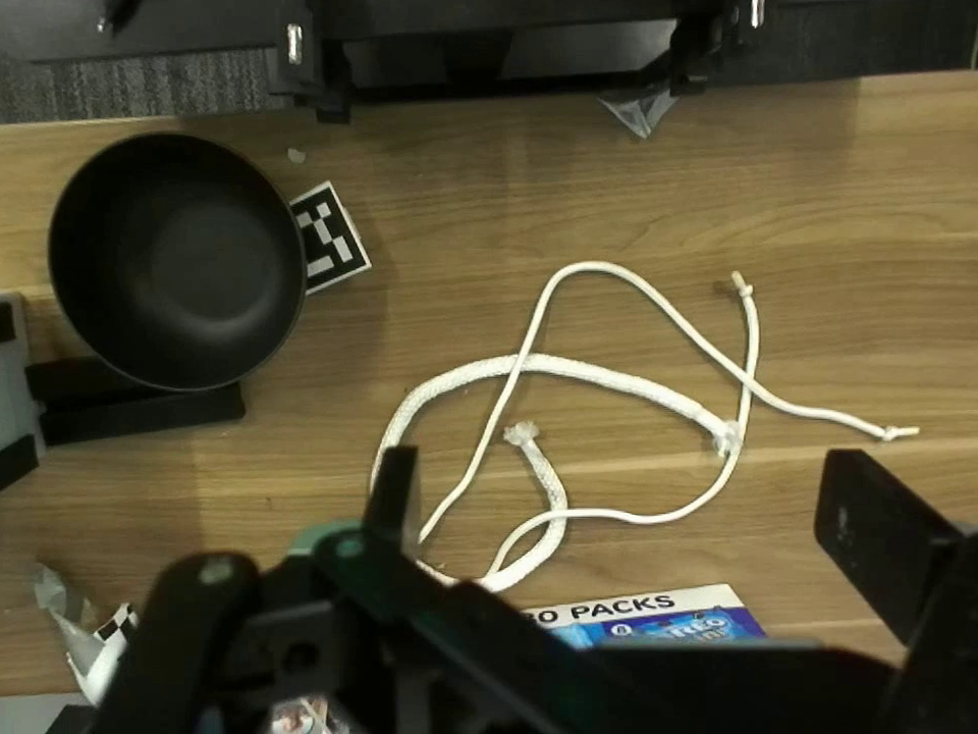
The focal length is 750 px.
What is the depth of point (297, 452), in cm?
60.5
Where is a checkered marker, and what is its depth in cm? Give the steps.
Position in the image: (330, 238)
Endpoints: (304, 194), (340, 279)
Span in the image = sqrt((340 - 304)**2 + (279 - 194)**2) = 92 px
Real span ~ 6.5 cm
Depth = focal length * real span / span in the image = 750 * 6.5 / 92 = 53.0 cm
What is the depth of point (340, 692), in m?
0.114
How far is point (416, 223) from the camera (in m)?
0.561
